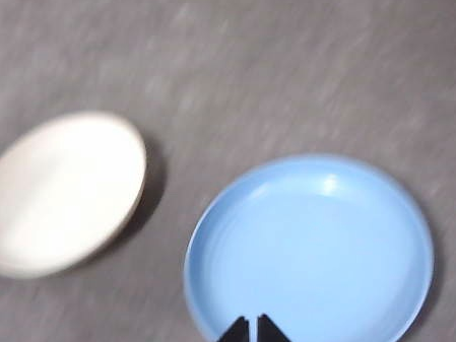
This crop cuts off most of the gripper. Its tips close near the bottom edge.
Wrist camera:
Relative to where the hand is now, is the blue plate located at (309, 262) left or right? For the blue plate located at (309, 262), it's right.
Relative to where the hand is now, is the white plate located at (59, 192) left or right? For the white plate located at (59, 192), it's left.
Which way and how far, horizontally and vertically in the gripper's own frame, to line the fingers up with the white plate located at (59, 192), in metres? You'd move 0.209 metres to the left and 0.080 metres down.
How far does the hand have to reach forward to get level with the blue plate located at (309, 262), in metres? 0.248 metres ahead.
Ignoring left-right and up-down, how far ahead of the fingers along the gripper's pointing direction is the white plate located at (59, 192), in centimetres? About 37.5 centimetres, forward only.
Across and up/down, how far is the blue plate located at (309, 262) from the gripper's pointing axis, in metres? To center the blue plate located at (309, 262) on the tool axis, the gripper moves 0.050 metres to the right and 0.103 metres down.
